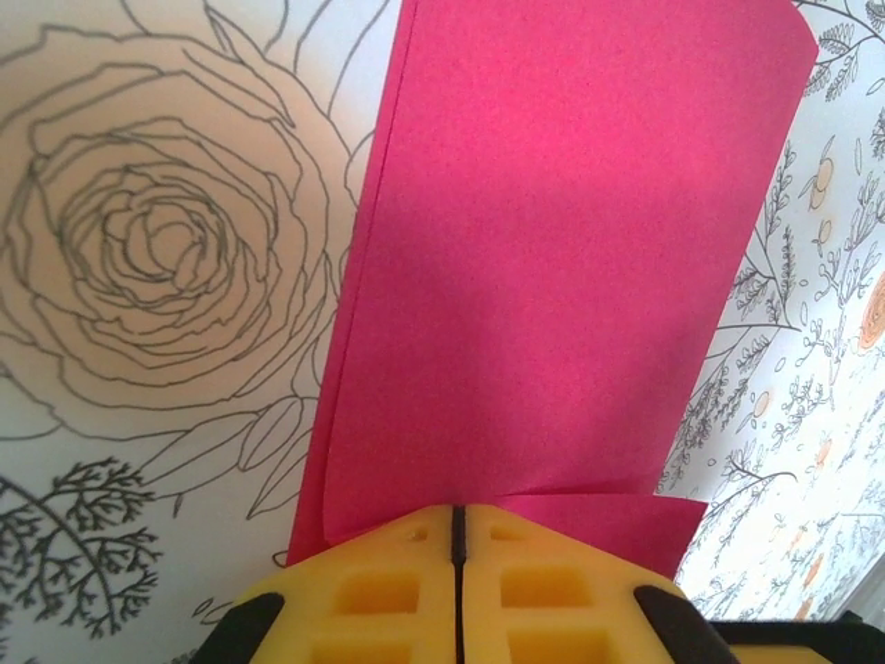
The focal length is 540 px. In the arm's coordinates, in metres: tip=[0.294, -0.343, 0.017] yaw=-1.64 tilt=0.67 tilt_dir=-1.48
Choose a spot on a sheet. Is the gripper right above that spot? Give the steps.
Sheet: pixel (553, 249)
Spot straight below the gripper: (451, 524)
Gap right in the image ≈ 0.021 m
Gap up in the image ≈ 0.047 m
Image right, in the arm's axes = (cos(yaw), sin(yaw)) = (cos(-1.64), sin(-1.64)) = (-0.069, -0.998)
Image up, in the arm's axes = (-sin(yaw), cos(yaw)) = (0.998, -0.069)
Move = gap right * image right + gap up * image up = 0.021 * (-0.069, -0.998) + 0.047 * (0.998, -0.069) = (0.045, -0.024) m
New position = tip + move = (0.294, -0.343) + (0.045, -0.024) = (0.339, -0.367) m
Distance to move = sqrt(0.045^2 + (-0.024)^2) = 0.051 m
Lined up (within 0.02 m)? 0.051 >= 0.02, so no
